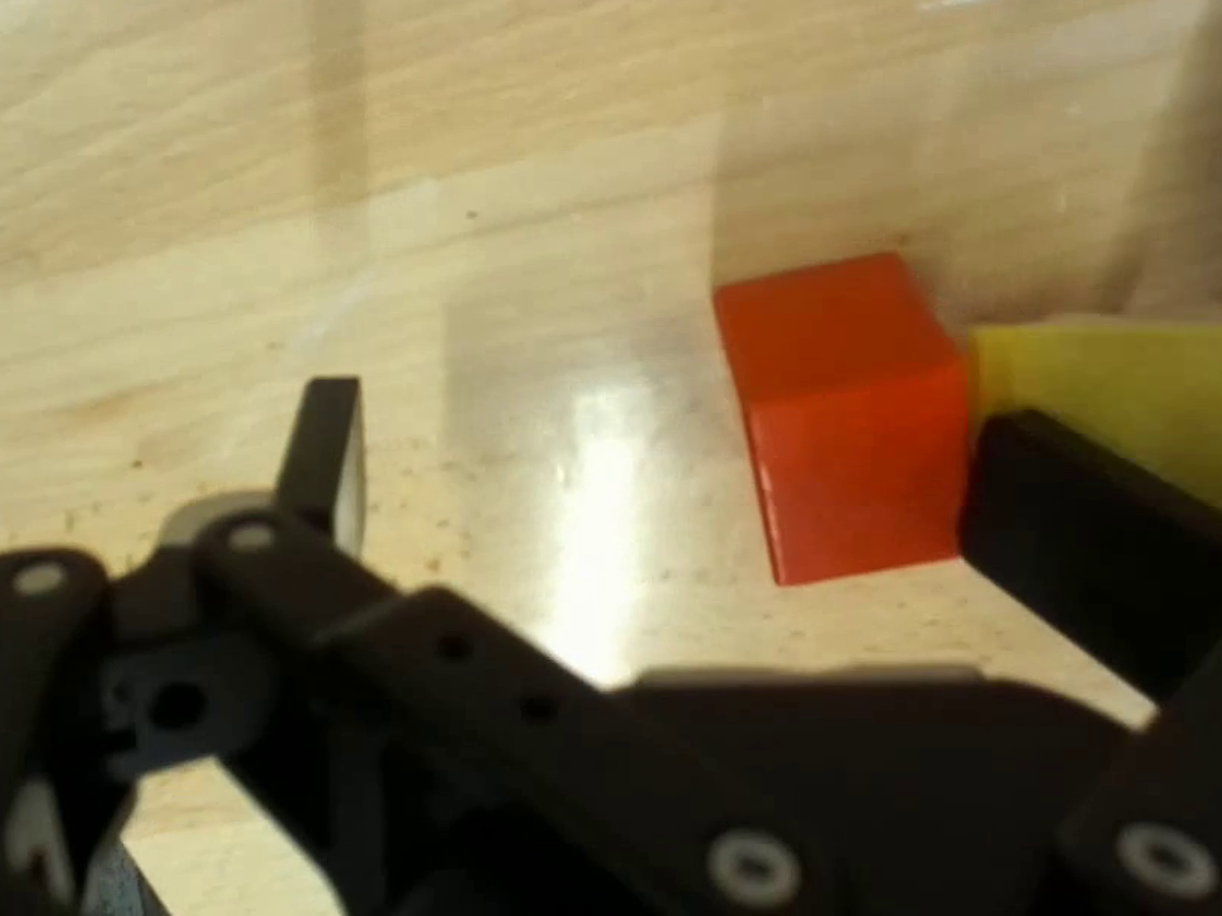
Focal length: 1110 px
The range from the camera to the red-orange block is 0.147 m.
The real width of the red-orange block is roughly 0.028 m.
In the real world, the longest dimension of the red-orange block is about 0.044 m.
